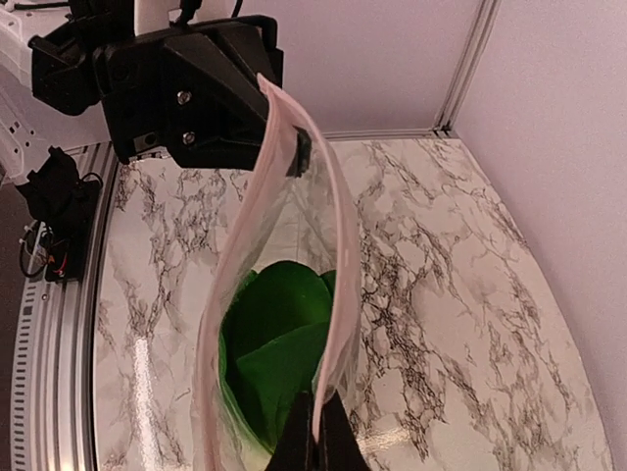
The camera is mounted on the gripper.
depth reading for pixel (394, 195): 559 mm
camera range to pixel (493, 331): 423 mm
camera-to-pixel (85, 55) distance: 185 mm
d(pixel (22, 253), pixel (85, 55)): 427 mm
